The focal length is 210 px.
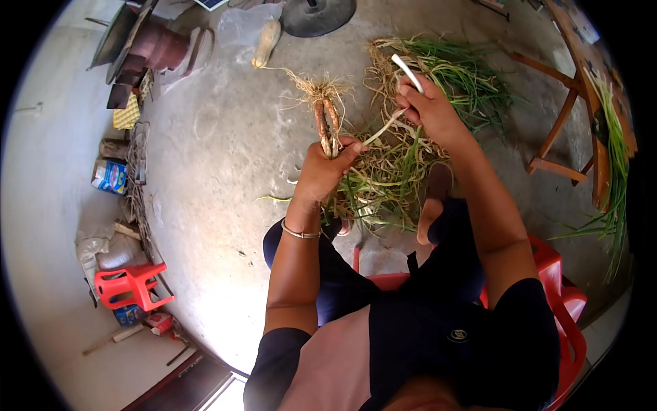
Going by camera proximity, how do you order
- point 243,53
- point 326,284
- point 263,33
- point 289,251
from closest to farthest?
point 289,251, point 326,284, point 263,33, point 243,53

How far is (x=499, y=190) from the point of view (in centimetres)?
21.3

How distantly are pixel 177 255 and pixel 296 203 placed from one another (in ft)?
4.626

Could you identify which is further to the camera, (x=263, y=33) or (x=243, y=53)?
(x=243, y=53)

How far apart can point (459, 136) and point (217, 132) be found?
1102 mm

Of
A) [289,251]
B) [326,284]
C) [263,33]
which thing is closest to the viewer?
[289,251]

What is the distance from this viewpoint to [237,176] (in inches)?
37.98

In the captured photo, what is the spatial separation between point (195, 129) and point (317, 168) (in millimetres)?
1127

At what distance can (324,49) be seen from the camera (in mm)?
759

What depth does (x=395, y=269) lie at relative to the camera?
801 millimetres

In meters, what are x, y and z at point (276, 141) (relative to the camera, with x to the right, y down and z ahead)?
(-0.200, -0.273, 0.874)

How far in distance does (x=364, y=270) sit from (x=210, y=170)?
93.3cm

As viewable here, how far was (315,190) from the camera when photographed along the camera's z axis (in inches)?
11.32

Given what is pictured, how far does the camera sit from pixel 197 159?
104.8cm

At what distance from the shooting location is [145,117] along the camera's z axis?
1.249 meters

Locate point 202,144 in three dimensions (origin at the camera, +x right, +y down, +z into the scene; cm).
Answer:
(-68.7, -34.2, 102.5)

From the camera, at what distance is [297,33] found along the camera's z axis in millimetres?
765

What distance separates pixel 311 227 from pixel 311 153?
0.110 meters

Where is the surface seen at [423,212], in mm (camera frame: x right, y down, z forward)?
(364, 27, 695)

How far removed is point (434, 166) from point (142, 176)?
199.1cm

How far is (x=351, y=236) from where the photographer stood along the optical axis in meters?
0.835

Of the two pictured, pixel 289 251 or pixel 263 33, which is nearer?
pixel 289 251
